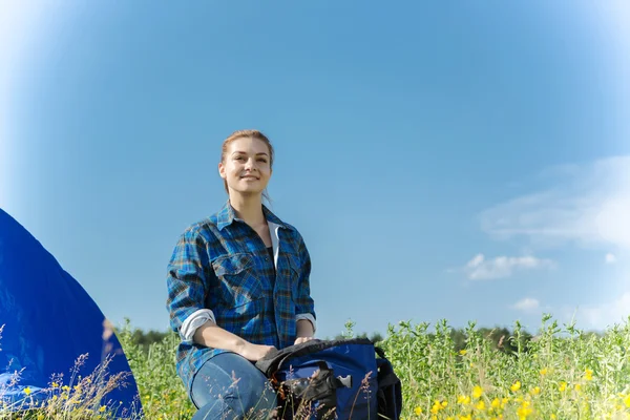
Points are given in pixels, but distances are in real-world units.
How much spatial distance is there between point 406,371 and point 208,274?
70.2 inches

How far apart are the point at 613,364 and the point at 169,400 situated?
266 centimetres

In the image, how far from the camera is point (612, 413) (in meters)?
2.57

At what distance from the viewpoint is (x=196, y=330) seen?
2486 millimetres

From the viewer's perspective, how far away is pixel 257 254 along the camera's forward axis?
9.07 feet

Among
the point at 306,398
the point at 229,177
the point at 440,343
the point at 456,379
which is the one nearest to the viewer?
the point at 306,398

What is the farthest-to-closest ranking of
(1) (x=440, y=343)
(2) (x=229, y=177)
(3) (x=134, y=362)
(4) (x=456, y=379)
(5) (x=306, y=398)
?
(3) (x=134, y=362) → (1) (x=440, y=343) → (4) (x=456, y=379) → (2) (x=229, y=177) → (5) (x=306, y=398)

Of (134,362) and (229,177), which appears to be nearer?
(229,177)

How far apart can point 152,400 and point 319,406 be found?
2.14m

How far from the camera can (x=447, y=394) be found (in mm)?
3656

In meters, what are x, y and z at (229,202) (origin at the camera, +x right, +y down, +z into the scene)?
(-0.36, -0.03, 2.87)

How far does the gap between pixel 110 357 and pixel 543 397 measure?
87.1 inches

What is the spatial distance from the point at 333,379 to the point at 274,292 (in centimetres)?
53

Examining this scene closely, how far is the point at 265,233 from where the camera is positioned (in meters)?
2.89

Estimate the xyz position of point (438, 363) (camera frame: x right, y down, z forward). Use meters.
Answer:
(0.72, 0.90, 4.03)

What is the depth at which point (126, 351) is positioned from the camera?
491 cm

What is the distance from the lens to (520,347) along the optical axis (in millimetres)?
4047

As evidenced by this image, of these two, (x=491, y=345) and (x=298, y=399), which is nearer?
(x=298, y=399)

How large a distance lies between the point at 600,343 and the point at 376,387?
75.4 inches

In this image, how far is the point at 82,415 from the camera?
10.4 feet

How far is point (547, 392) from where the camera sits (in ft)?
11.2

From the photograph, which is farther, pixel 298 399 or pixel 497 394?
pixel 497 394

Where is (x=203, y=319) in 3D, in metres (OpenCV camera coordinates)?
(-0.40, 0.40, 2.49)
